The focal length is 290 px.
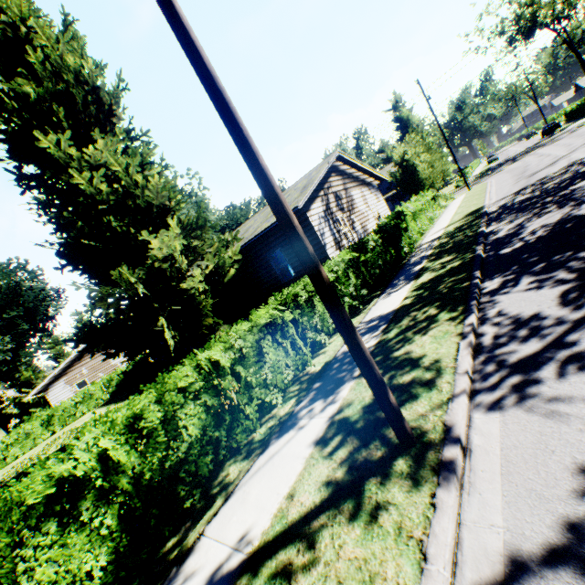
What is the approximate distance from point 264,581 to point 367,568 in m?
1.13

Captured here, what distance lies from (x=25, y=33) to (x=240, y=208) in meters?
29.5

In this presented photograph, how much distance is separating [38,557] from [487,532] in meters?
4.88

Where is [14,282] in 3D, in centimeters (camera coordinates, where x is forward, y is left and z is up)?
(2995, 2850, 98)

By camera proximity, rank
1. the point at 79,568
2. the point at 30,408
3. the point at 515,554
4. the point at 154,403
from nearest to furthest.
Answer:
the point at 515,554, the point at 79,568, the point at 154,403, the point at 30,408

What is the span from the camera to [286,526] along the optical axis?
136 inches

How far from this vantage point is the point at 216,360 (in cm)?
586

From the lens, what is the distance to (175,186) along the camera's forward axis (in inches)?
563

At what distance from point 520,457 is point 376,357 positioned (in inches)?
133

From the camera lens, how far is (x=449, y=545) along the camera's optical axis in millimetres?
2455

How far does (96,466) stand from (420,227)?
18.7 meters

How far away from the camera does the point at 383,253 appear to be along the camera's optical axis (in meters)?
13.1

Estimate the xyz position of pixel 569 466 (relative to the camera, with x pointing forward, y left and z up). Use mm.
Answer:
(2604, -2469, -1550)

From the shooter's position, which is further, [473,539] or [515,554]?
[473,539]

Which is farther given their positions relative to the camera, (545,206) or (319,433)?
(545,206)

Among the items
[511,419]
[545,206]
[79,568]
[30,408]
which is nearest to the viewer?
[511,419]

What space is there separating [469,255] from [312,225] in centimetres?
606

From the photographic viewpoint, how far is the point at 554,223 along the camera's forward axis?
27.8ft

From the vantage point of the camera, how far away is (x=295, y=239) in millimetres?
3289

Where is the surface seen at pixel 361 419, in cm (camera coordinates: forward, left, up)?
(457, -108, -198)

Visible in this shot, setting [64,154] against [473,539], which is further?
[64,154]

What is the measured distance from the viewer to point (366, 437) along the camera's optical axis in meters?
4.14

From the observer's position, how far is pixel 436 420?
376 cm
